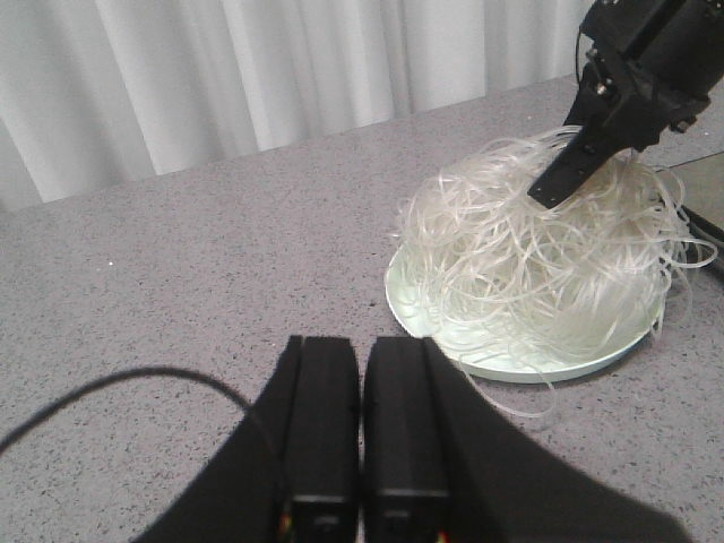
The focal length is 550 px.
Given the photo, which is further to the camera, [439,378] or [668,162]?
[668,162]

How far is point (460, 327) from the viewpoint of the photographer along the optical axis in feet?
1.192

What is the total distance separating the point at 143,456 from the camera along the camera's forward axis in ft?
1.108

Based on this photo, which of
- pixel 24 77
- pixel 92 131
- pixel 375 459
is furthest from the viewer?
pixel 92 131

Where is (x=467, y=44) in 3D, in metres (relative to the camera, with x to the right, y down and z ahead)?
(0.131, -0.252, 0.696)

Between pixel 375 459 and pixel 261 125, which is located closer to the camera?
pixel 375 459

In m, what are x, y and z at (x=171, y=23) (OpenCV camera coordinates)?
(-0.212, -0.247, 0.618)

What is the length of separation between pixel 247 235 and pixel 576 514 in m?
0.494

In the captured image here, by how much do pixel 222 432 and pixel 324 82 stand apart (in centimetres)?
48.3

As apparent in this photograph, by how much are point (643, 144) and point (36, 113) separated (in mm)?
616

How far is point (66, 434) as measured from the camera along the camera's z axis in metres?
0.361

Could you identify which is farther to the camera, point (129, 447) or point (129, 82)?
point (129, 82)

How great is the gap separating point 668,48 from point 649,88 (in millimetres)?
19

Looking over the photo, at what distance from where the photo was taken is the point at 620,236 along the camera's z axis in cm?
33.1

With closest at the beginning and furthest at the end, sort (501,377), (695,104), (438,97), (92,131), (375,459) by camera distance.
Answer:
(375,459) → (695,104) → (501,377) → (92,131) → (438,97)

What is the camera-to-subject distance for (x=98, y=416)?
0.370m

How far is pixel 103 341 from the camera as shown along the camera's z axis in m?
0.434

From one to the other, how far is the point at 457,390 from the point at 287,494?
3.3cm

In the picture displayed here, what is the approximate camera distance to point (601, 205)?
330 millimetres

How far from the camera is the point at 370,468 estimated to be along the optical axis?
0.083 metres

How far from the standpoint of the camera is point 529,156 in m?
0.355

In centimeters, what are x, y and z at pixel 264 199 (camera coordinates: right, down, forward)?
(-10.5, -5.0, 59.2)
